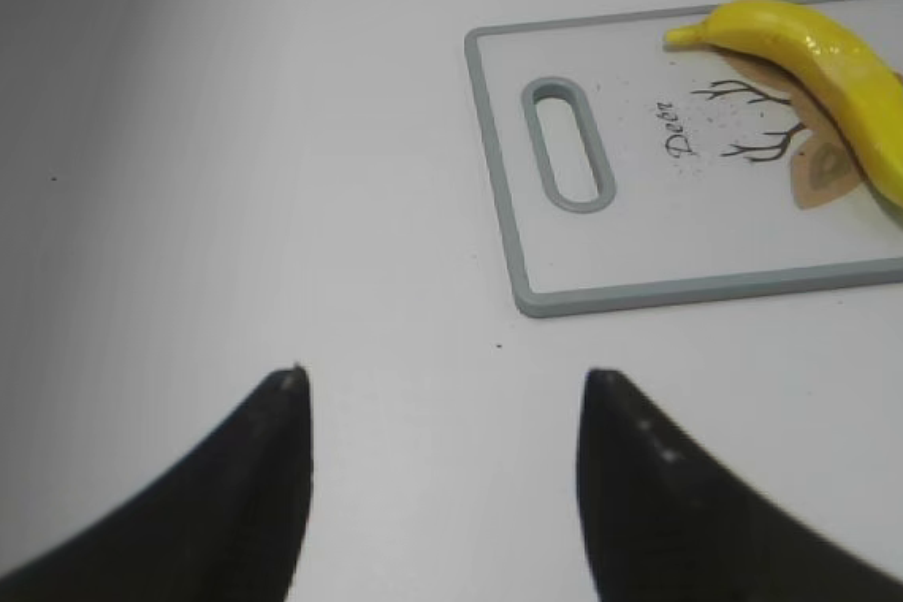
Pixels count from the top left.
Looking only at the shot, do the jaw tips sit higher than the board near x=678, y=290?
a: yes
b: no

b: no

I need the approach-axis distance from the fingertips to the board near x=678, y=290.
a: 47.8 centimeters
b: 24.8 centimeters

b: 24.8 centimeters

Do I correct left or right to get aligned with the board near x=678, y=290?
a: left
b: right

b: right

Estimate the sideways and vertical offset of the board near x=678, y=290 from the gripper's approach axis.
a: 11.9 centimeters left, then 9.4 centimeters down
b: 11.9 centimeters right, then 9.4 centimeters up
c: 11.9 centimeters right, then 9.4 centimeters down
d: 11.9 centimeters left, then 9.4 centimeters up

c: 11.9 centimeters right, then 9.4 centimeters down

